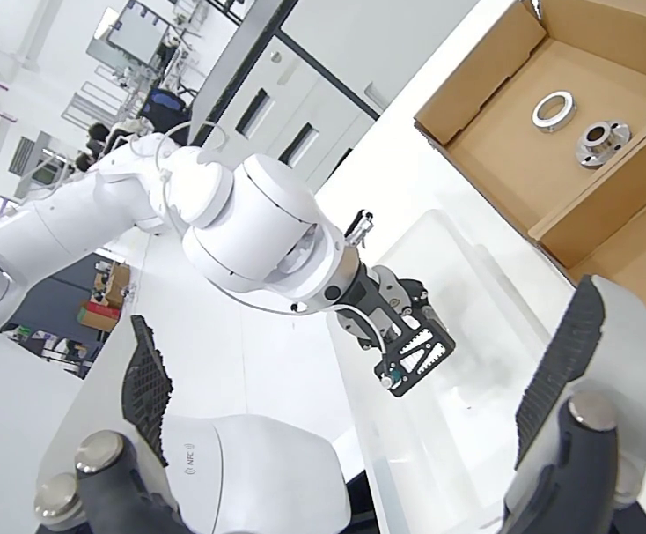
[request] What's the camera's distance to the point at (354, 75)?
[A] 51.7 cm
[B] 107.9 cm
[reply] [B]
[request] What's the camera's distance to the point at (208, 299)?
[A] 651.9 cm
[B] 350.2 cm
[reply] [B]
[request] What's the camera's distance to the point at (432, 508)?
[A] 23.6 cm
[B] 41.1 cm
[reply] [B]
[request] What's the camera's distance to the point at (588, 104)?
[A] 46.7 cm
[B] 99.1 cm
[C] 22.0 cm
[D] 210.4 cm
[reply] [A]
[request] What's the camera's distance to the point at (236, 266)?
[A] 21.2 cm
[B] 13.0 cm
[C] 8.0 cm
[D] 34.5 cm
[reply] [D]
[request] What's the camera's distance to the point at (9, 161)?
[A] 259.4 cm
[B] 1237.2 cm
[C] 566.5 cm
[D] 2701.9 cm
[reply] [C]
